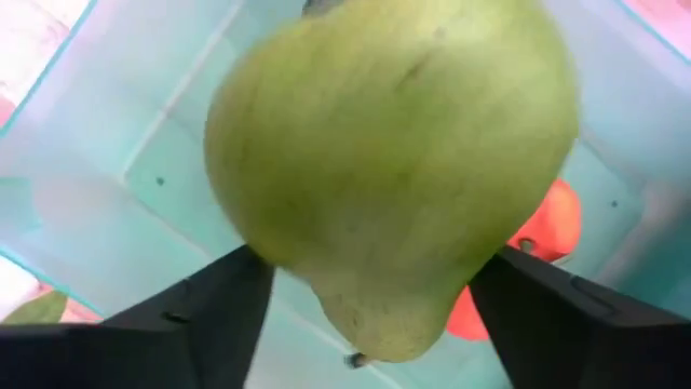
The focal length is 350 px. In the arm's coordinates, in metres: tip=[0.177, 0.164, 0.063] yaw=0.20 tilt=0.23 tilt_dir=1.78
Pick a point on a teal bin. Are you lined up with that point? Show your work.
Teal bin: pixel (130, 163)
Spot straight below the gripper: (377, 251)
Offset right in the picture ≈ -0.120 m
Offset up in the picture ≈ 0.023 m
Picture right, in the arm's axes = (cos(yaw), sin(yaw)) = (cos(0.20), sin(0.20)) = (0.980, 0.199)
Picture up, in the arm's axes = (-sin(yaw), cos(yaw)) = (-0.199, 0.980)
Move = offset right × picture right + offset up × picture up = -0.120 × (0.980, 0.199) + 0.023 × (-0.199, 0.980) = (-0.122, -0.001) m
Target = tip + move = (0.177, 0.164) + (-0.122, -0.001) = (0.055, 0.163) m
Length of the move = √((-0.122)² + (-0.001)²) = 0.122 m
Lined up (within 0.02 m)? 0.122 ≥ 0.02, so no
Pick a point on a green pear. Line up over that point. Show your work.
Green pear: pixel (400, 163)
Spot straight below the gripper: (377, 251)
Offset right in the picture ≈ 0.001 m
Offset up in the picture ≈ 0.028 m
Picture right, in the arm's axes = (cos(yaw), sin(yaw)) = (cos(0.20), sin(0.20)) = (0.980, 0.199)
Picture up, in the arm's axes = (-sin(yaw), cos(yaw)) = (-0.199, 0.980)
Move = offset right × picture right + offset up × picture up = 0.001 × (0.980, 0.199) + 0.028 × (-0.199, 0.980) = (-0.005, 0.028) m
Target = tip + move = (0.177, 0.164) + (-0.005, 0.028) = (0.172, 0.192) m
Length of the move = √((-0.005)² + 0.028²) = 0.028 m
Lined up before moving (within 0.02 m)? 0.028 ≥ 0.02, so no
